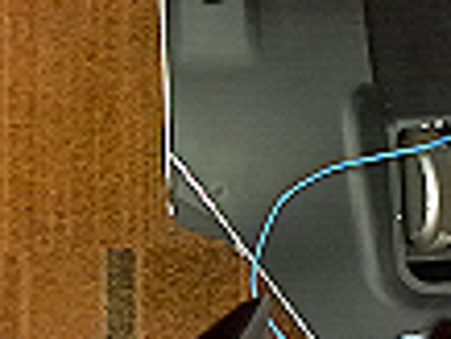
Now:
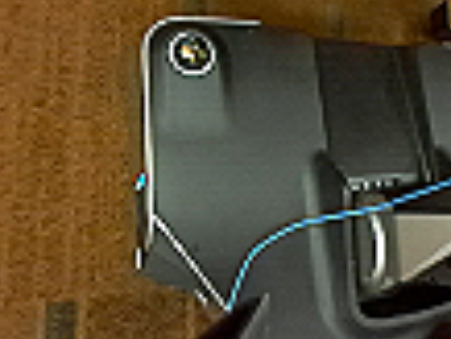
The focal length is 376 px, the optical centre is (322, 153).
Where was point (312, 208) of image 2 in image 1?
[353, 151]
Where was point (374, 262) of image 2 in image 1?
[425, 212]
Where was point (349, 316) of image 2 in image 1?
[396, 277]
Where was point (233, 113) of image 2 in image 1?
[259, 42]
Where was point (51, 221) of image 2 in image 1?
[107, 171]
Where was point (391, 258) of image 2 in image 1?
[445, 207]
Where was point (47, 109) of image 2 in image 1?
[98, 62]
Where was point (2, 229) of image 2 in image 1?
[64, 179]
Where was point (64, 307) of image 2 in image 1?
[122, 255]
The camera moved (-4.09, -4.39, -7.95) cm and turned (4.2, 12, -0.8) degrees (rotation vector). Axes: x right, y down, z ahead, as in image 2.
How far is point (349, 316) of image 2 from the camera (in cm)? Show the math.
Same point in image 1: (396, 277)
Lens distortion: small
Corrected for the turn = (396, 277) rotated by (-4.2, -12, 0.8) degrees = (315, 306)
Disparity in x = 315 - 349 = -34 px
Pixels from centre = 315 - 322 = -7 px
Depth = (focal length * move right - pixels from centre * move ahead) / disparity = (376 * (-4.09) - (-7) * (-7.95)) / (-34) = (-1537.84 - 55.65) / (-34) = -1593.49 / (-34) = 46.9 cm
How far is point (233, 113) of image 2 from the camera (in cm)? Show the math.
Same point in image 1: (259, 42)
Lens distortion: small
Corrected for the turn = (259, 42) rotated by (-4.2, -12, 0.8) degrees = (177, 64)
Disparity in x = 177 - 233 = -56 px
Pixels from centre = 177 - 322 = -145 px
Depth = (focal length * move right - pixels from centre * move ahead) / disparity = (376 * (-4.09) - (-145) * (-7.95)) / (-56) = (-1537.84 - 1152.75) / (-56) = -2690.59 / (-56) = 48.0 cm
